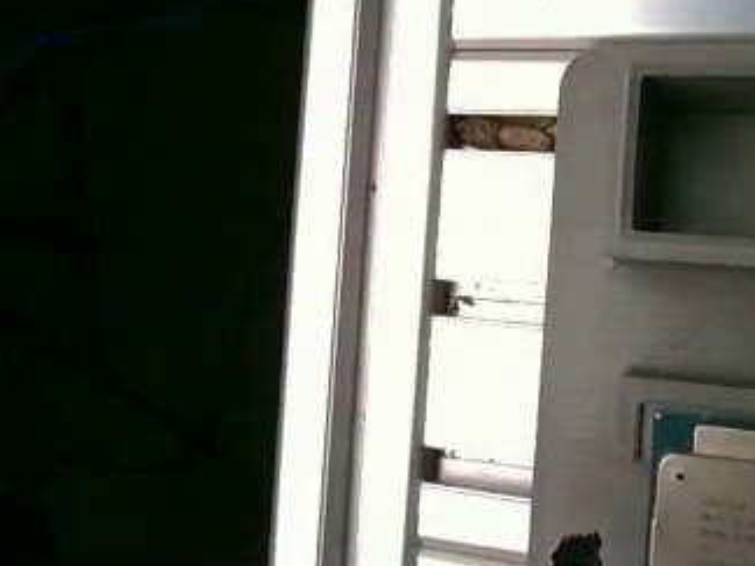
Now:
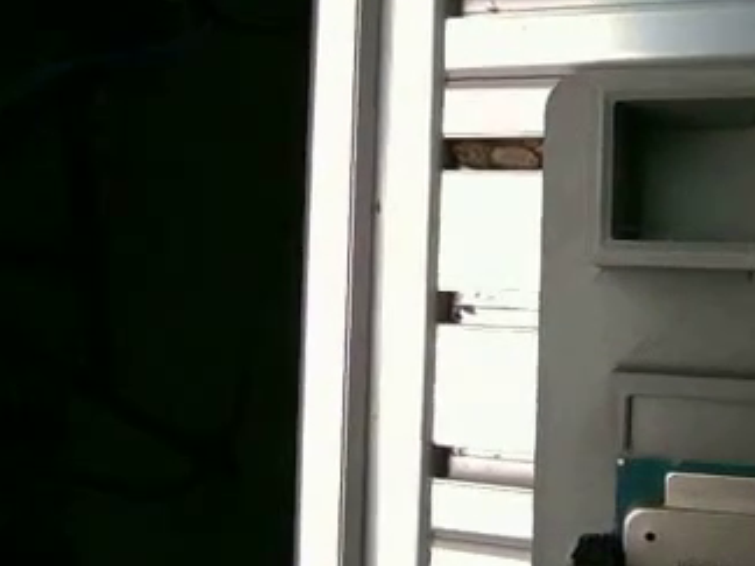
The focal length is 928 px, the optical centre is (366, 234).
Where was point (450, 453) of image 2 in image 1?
[442, 455]
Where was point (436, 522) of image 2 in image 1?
[424, 530]
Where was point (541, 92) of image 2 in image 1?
[557, 66]
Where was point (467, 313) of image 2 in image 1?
[465, 305]
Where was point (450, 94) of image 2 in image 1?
[457, 66]
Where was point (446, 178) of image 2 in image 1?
[448, 157]
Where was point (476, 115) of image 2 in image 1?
[484, 90]
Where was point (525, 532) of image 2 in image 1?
[519, 545]
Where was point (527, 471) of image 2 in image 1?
[525, 479]
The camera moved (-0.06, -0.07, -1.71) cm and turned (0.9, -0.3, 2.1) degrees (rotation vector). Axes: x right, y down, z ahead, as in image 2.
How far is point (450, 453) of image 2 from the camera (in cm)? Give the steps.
In image 1: (442, 455)
Lens distortion: small
Without the rotation = (442, 455) rotated by (-0.9, 0.3, -2.1) degrees = (456, 468)
Parallax in y = 468 - 453 = 15 px
Pixels from centre = 468 - 234 = 234 px
Depth = (focal length * move down - pixels from centre * move ahead) / parallax = (928 * (-0.07) - 234 * (-1.71)) / 15 = (-64.96 - (-400.14)) / 15 = 335.18 / 15 = 22.3 cm
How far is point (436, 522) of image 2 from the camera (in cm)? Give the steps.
In image 1: (424, 530)
Lens distortion: small
Without the rotation = (424, 530) rotated by (-0.9, 0.3, -2.1) degrees = (440, 544)
Parallax in y = 544 - 522 = 22 px
Pixels from centre = 544 - 234 = 310 px
Depth = (focal length * move down - pixels from centre * move ahead) / parallax = (928 * (-0.07) - 310 * (-1.71)) / 22 = (-64.96 - (-530.1)) / 22 = 465.14 / 22 = 21.1 cm
